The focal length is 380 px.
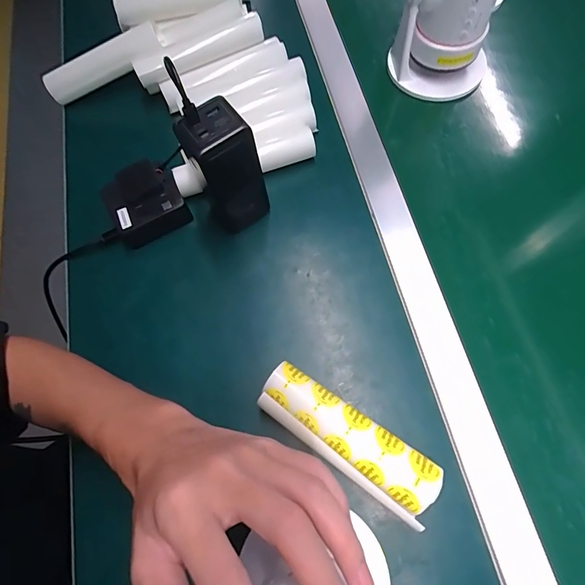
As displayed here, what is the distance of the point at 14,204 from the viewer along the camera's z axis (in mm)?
1147

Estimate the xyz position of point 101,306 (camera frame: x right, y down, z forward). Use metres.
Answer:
(-0.204, 0.015, 0.410)

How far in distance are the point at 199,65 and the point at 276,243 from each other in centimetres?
24.1

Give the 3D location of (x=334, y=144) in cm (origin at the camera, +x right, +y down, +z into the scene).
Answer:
(5.1, -17.9, 46.2)

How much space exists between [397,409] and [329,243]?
18.6 centimetres

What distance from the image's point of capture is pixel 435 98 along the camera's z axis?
50.6cm

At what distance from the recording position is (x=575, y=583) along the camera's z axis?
0.310m

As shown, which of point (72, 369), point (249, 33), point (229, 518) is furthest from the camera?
point (249, 33)

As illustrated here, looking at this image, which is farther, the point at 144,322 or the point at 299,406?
the point at 144,322

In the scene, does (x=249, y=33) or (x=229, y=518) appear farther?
(x=249, y=33)

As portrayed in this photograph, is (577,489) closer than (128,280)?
Yes

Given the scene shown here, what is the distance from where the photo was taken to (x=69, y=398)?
276 millimetres

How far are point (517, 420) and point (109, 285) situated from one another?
1.414 ft

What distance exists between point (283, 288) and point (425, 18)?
335 mm

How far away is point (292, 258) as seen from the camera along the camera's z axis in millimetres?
414

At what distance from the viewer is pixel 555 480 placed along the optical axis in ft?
1.089

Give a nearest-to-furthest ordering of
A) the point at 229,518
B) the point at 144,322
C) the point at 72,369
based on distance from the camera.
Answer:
the point at 229,518 → the point at 72,369 → the point at 144,322

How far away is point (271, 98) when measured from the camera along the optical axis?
1.480 feet

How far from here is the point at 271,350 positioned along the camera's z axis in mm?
389

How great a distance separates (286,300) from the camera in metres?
0.404

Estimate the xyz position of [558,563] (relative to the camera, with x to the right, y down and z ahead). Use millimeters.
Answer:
(221, 225, 317)

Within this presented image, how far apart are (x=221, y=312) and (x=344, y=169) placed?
0.218m

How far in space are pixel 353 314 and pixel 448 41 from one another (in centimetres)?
33.0
